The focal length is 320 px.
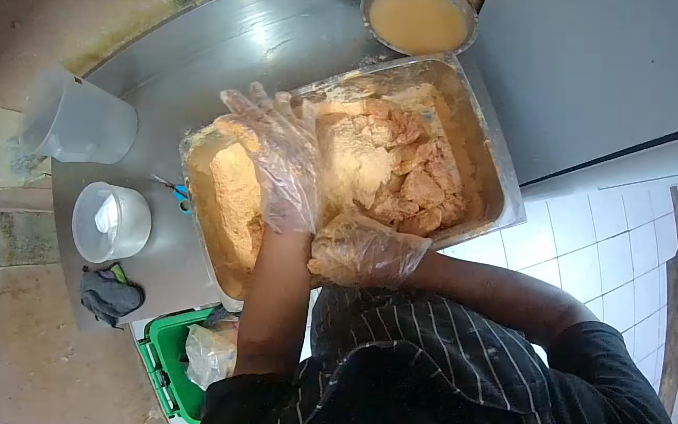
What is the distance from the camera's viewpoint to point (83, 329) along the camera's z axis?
1.17 m

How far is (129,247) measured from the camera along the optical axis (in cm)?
54.2

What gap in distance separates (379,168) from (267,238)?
0.23m

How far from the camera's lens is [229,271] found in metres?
0.56

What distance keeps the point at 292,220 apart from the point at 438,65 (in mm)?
395

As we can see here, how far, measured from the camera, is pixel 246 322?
36.9 centimetres

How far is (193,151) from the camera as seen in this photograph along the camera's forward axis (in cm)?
53.2

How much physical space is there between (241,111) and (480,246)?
135.1 cm

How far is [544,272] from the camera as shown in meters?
1.40

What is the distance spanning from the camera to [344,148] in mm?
507

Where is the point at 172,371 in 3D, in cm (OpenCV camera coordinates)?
(-57.6, 52.2, 88.2)

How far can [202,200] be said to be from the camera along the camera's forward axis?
1.800 feet

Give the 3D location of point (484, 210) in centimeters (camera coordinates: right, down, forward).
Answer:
(26.5, -0.9, 54.1)

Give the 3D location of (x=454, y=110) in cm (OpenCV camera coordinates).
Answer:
(21.7, -19.8, 56.2)

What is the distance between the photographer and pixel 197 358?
864mm

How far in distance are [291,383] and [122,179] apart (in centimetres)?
65.5

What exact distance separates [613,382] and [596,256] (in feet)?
5.62

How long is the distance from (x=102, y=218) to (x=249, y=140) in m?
0.51
